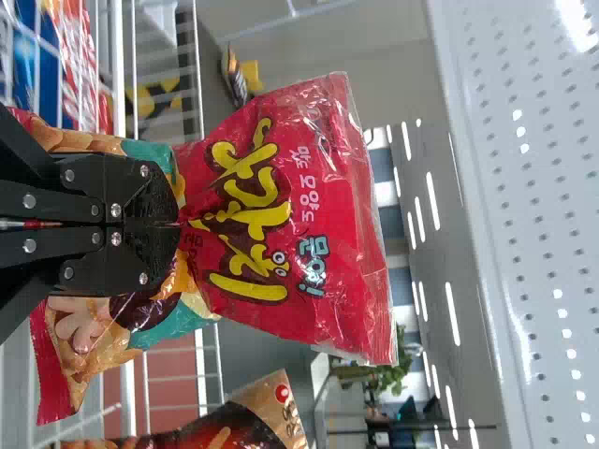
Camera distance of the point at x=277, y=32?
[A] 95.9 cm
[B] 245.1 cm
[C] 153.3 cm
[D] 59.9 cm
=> [C]
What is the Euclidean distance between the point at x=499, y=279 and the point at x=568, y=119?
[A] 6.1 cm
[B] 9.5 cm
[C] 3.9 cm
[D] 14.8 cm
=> [D]
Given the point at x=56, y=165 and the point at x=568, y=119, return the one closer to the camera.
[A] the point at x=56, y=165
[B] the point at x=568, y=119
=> [A]
